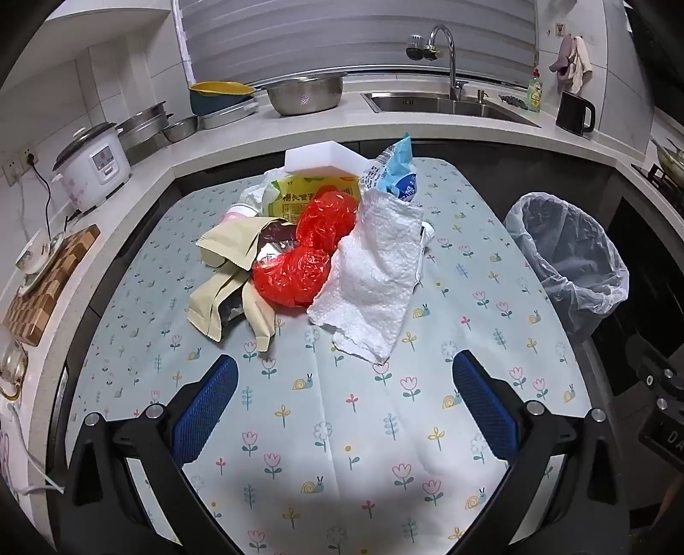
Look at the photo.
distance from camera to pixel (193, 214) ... 491 mm
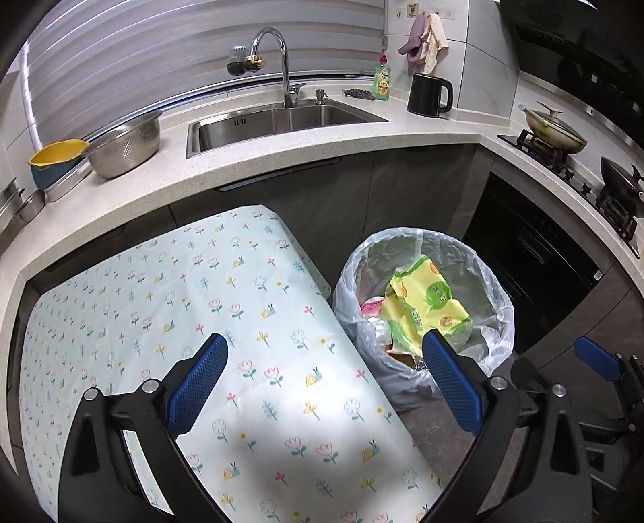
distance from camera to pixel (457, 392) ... 74 mm
